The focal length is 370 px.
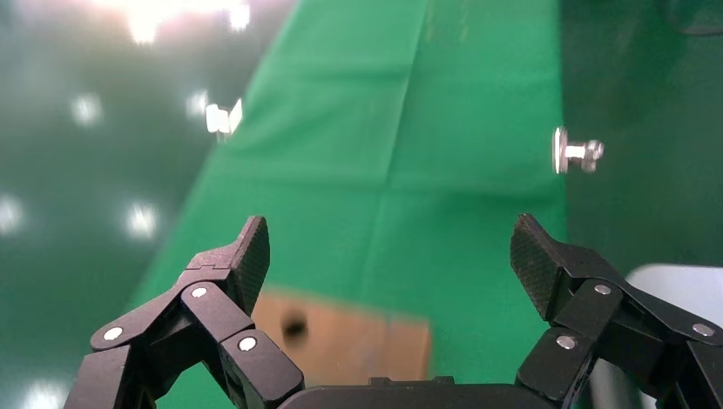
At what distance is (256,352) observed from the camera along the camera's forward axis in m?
0.08

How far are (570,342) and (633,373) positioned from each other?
35mm

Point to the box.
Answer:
(343, 338)

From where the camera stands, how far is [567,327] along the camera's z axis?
9.0 centimetres

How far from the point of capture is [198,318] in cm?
9.4

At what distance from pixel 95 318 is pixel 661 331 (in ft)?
1.51

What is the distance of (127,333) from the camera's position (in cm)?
9.2

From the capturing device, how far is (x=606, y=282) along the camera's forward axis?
0.11 m

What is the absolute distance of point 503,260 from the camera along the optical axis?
1.141 ft

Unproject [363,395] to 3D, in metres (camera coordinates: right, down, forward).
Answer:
(0.000, 0.036, 0.070)

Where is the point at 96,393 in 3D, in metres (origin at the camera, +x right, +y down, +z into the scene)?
(-0.053, 0.038, 0.076)

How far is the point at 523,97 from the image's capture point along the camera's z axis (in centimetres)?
42.7

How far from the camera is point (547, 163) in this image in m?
0.39

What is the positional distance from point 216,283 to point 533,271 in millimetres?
110

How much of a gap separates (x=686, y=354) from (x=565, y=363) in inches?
1.27
